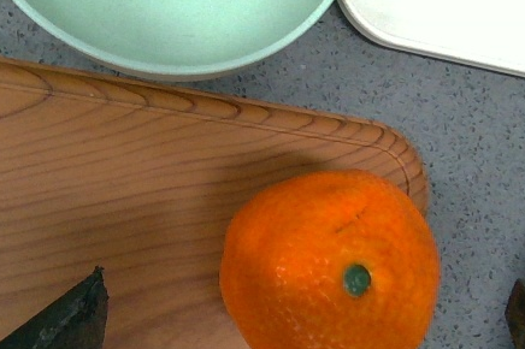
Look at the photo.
How big is the gap between the gripper tips and the orange at 330,276? No need to be exact. 0.03 m
